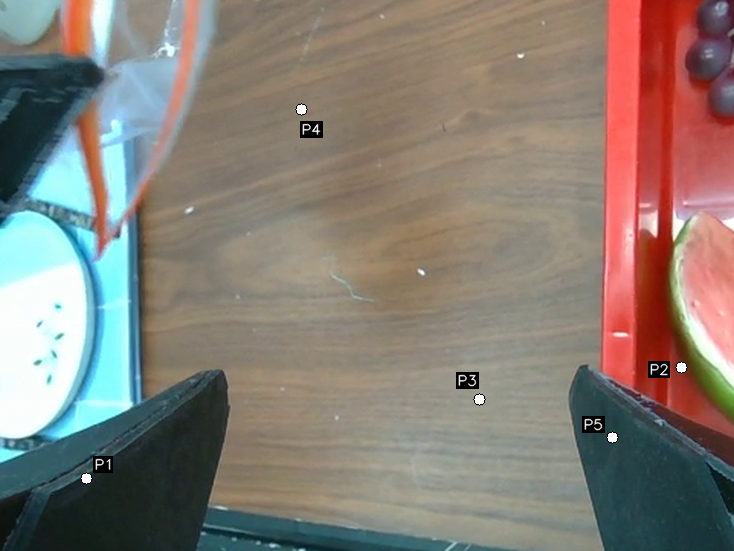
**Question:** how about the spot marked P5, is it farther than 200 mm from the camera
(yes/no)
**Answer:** no

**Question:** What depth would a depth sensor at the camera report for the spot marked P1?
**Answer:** 85 mm

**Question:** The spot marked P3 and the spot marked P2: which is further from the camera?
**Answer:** the spot marked P3

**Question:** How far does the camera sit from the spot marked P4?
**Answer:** 436 mm

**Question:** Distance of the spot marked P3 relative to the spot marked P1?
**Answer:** 281 mm

